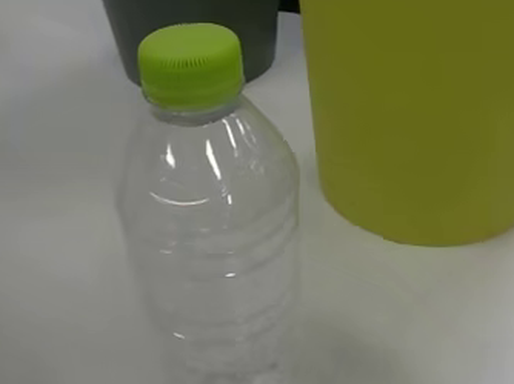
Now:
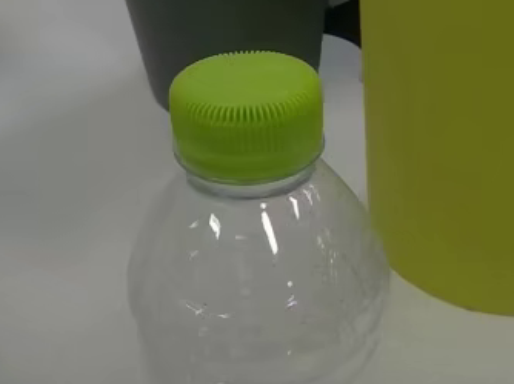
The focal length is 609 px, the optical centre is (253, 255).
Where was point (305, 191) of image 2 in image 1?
[233, 116]
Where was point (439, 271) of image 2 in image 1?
[374, 211]
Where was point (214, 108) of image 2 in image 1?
[168, 59]
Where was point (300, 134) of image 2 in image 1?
[226, 76]
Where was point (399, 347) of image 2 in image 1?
[341, 276]
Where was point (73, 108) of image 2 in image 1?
[52, 86]
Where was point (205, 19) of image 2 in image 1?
[170, 1]
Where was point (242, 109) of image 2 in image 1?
[186, 59]
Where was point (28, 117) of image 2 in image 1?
[11, 95]
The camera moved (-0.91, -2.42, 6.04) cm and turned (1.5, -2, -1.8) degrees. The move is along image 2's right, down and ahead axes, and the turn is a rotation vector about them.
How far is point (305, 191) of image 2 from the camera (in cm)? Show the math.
In image 1: (233, 116)
Lens distortion: small
With the camera's turn undone = (233, 116) rotated by (-1.5, 2, 1.8) degrees = (258, 133)
Parallax in y = 133 - 191 = -58 px
Pixels from centre = 133 - 255 = -122 px
Depth = (focal length * move down - pixels from centre * move ahead) / parallax = (609 * (-2.42) - (-122) * 6.04) / (-58) = (-1473.78 - (-736.88)) / (-58) = -736.9 / (-58) = 12.7 cm
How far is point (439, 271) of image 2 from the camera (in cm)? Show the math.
In image 1: (374, 211)
Lens distortion: small
With the camera's turn undone = (374, 211) rotated by (-1.5, 2, 1.8) degrees = (397, 231)
Parallax in x = 397 - 439 = -42 px
Pixels from centre = 397 - 253 = 144 px
Depth = (focal length * move right - pixels from centre * move ahead) / parallax = (609 * (-0.91) - 144 * 6.04) / (-42) = (-554.19 - 869.76) / (-42) = -1423.95 / (-42) = 33.9 cm
